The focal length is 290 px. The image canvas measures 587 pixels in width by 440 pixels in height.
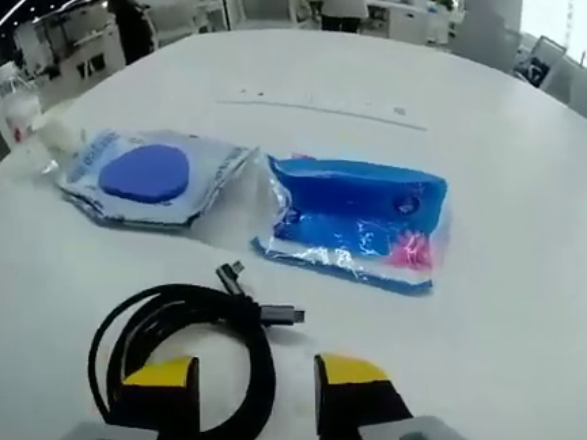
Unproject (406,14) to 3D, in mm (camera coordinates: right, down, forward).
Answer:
(1128, -1914, 2018)

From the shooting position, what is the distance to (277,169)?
0.205 m

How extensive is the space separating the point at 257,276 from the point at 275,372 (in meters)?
0.068

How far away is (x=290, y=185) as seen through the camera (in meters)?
0.204

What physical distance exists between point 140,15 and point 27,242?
3471 millimetres

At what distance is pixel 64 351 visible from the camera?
0.138 metres

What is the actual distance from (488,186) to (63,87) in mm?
5329

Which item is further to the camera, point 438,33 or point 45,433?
point 438,33

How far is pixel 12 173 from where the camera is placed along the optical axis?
315 millimetres

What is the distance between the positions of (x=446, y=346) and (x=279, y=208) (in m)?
0.148

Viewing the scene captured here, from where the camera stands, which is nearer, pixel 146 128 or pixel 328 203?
pixel 328 203

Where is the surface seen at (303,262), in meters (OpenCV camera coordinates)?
(0.007, 0.029, 0.195)

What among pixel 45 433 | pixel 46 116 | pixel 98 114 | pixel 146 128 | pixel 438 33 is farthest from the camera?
pixel 438 33

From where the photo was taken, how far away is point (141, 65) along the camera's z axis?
0.618 m

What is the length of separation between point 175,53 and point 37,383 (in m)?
0.825

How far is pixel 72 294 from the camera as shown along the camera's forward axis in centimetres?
17.1

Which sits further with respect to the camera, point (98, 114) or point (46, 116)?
point (98, 114)

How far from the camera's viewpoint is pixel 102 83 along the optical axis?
56.4 centimetres

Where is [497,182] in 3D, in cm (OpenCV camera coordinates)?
(23.0, -4.5, 25.9)

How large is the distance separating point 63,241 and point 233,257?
176 mm

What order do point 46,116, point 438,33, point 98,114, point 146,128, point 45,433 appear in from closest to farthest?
point 45,433 < point 46,116 < point 146,128 < point 98,114 < point 438,33

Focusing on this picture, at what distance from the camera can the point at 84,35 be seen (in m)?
3.173

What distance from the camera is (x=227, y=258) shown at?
0.646 ft
